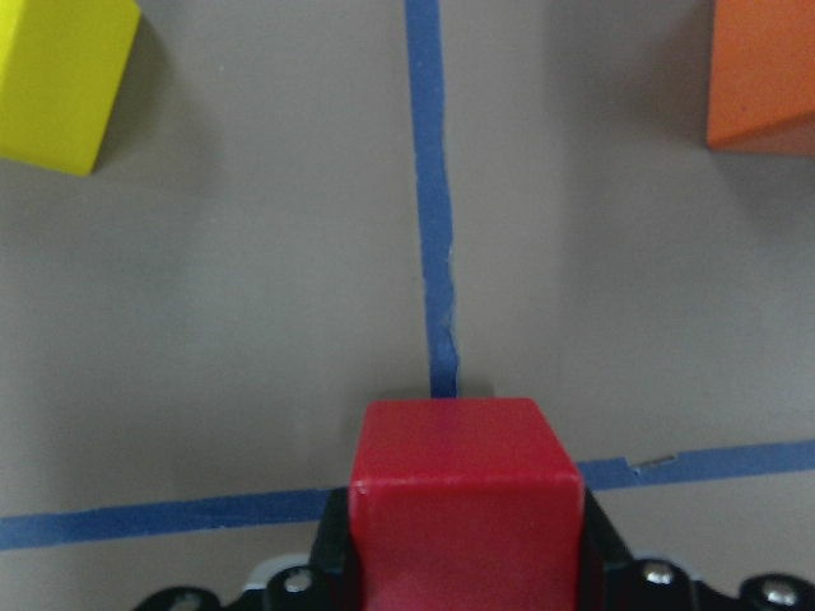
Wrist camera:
Q: How far am I from the red block, measured at the fingertips?
A: 0.040 m
